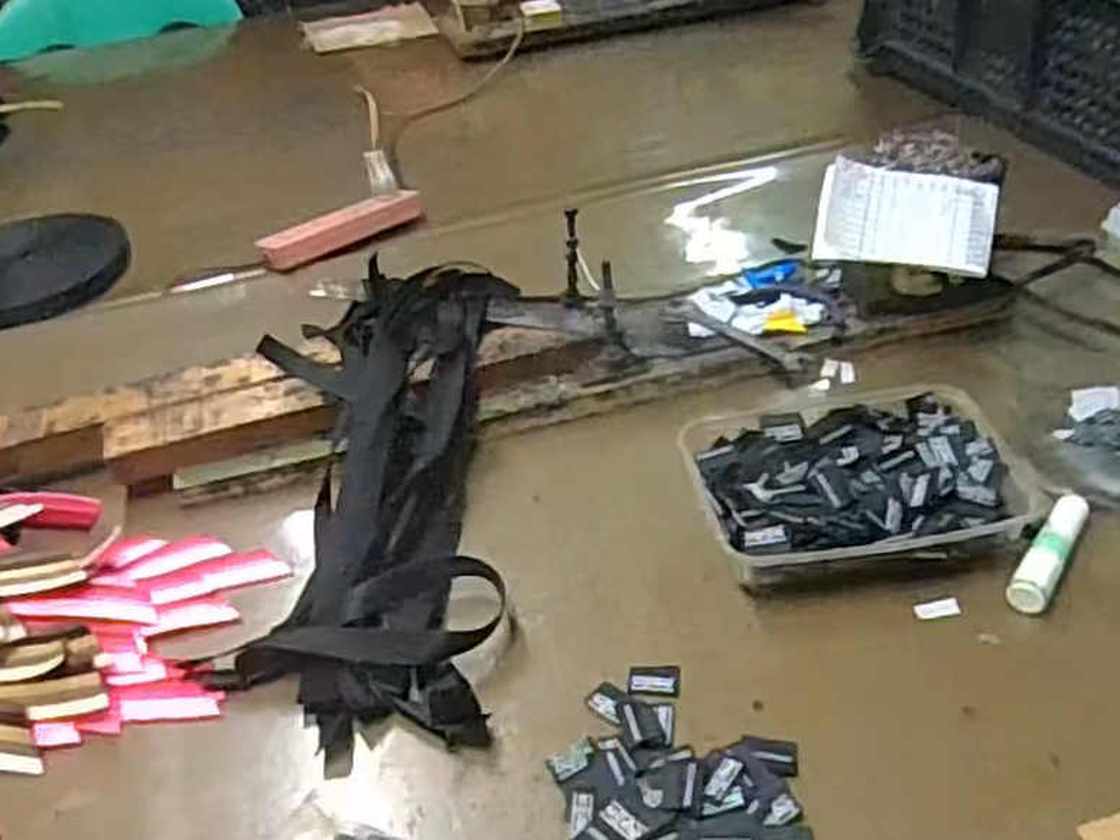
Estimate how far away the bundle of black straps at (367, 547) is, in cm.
57.5
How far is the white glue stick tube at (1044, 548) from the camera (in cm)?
52.2
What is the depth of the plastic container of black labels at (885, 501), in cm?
55.9
